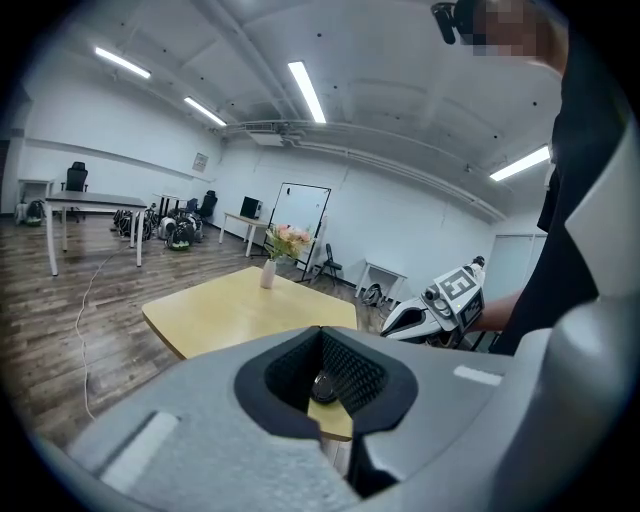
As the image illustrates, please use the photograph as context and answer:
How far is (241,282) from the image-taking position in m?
0.629

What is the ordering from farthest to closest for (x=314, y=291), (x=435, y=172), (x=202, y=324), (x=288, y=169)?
1. (x=288, y=169)
2. (x=435, y=172)
3. (x=314, y=291)
4. (x=202, y=324)

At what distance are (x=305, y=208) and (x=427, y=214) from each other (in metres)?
2.709

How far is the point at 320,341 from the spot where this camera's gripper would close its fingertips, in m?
0.016

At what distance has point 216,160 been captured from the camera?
4208 millimetres

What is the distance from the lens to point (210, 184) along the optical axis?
14.672 feet

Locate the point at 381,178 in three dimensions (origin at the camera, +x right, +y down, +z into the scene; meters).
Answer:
(1.462, -1.773, 3.183)

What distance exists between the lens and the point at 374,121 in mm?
2475

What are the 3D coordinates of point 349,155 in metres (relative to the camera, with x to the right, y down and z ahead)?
(0.657, -2.143, 2.911)

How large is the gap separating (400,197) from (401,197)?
2.3 cm

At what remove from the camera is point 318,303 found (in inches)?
26.82

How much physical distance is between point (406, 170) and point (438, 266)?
86.89 inches

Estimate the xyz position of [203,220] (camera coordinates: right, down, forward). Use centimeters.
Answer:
(-415.2, -119.5, 457.3)

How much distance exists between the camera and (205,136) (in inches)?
133.60

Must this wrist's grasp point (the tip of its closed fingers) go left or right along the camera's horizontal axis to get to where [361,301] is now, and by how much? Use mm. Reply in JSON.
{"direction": "right", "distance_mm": 812}

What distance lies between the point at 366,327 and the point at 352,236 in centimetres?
208.4

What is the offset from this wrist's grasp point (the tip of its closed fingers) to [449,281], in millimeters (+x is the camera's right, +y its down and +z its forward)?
(232, -2, 115)

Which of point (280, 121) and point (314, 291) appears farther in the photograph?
point (280, 121)

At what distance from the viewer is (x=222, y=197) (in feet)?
14.349

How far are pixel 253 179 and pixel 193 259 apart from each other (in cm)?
305.6

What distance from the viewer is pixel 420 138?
2351 millimetres

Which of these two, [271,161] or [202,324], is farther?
[271,161]

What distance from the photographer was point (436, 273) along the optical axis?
2899 mm

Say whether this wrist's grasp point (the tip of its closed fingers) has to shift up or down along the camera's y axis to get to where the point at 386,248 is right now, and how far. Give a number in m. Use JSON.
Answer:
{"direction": "up", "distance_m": 0.171}

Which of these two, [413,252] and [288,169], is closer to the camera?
[413,252]

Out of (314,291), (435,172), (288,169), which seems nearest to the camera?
(314,291)

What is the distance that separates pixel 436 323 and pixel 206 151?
630.6cm
